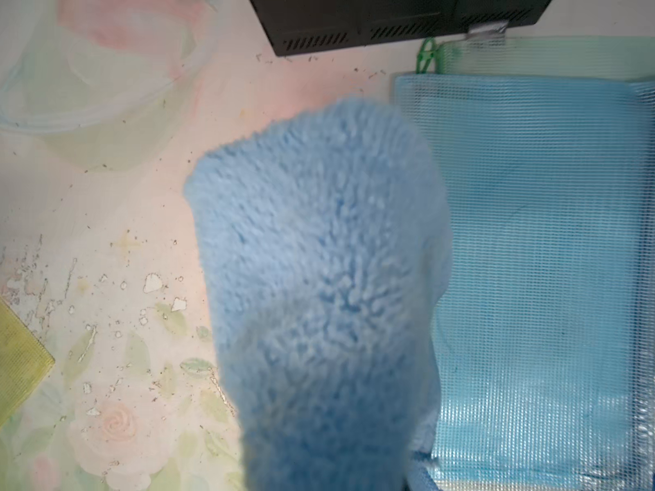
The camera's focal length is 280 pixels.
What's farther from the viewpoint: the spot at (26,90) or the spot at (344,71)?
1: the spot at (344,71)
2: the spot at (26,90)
2
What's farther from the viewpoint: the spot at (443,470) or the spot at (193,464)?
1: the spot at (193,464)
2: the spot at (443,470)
1
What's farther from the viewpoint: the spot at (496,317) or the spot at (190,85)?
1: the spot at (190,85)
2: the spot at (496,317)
1
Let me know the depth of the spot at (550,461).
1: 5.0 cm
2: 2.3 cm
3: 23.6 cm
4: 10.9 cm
3
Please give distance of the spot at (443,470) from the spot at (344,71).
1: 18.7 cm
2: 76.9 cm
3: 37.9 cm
3
